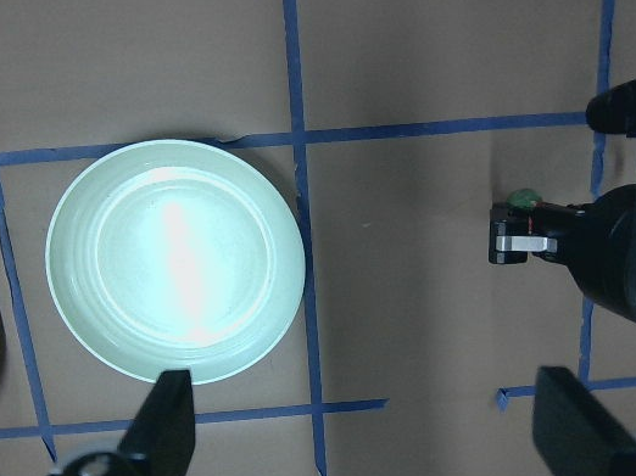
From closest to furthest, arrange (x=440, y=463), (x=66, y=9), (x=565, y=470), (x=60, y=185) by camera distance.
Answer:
1. (x=565, y=470)
2. (x=66, y=9)
3. (x=60, y=185)
4. (x=440, y=463)

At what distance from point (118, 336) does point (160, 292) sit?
0.164ft

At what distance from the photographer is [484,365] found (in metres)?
0.498

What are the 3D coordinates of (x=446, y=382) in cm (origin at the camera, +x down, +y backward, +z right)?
(12.8, -50.0, 11.3)

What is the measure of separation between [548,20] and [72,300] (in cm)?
42.5

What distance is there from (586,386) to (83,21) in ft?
1.679

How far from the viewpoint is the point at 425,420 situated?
509mm

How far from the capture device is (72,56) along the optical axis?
0.422 meters

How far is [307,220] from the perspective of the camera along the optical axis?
0.459 meters

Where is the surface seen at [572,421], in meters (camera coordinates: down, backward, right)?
(0.040, -0.122, 0.055)

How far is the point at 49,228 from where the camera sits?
0.430m

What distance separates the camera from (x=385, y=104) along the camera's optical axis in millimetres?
439

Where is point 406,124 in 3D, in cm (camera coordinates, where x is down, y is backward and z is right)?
(-8.8, -44.4, 6.9)

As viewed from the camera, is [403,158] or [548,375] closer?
[548,375]

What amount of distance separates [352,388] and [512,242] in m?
0.216

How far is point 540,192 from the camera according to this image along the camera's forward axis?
46.1 centimetres

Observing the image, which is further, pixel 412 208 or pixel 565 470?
pixel 412 208

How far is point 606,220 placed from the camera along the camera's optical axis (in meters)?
0.292

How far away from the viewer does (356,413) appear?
504 millimetres

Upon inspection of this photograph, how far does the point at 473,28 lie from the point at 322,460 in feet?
1.268

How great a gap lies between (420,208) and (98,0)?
11.29 inches

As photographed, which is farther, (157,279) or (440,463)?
(440,463)

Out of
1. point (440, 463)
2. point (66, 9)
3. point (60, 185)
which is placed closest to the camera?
point (66, 9)
